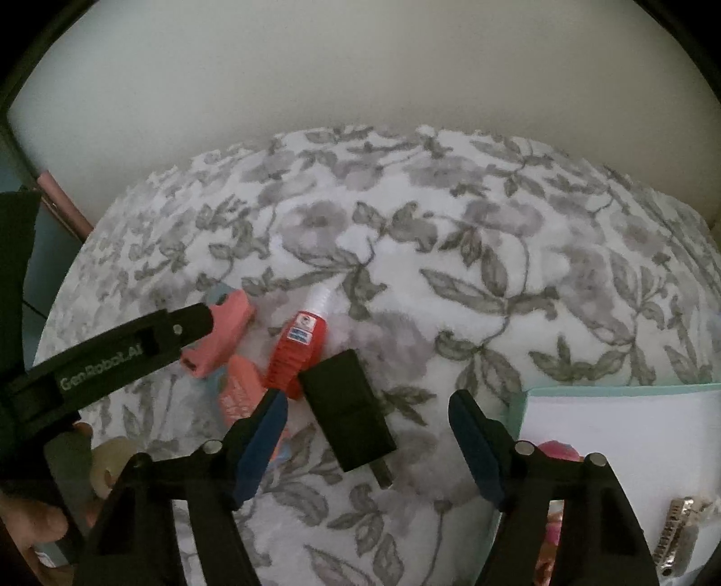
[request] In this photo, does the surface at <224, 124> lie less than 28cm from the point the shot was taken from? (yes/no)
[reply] No.
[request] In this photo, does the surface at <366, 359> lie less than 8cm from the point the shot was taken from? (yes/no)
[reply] No.
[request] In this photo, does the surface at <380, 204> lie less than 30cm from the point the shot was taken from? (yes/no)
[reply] Yes.
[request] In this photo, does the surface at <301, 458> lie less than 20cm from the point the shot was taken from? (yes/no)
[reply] Yes.
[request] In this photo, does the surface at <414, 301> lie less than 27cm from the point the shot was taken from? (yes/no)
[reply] Yes.
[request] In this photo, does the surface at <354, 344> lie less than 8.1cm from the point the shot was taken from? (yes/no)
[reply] No.
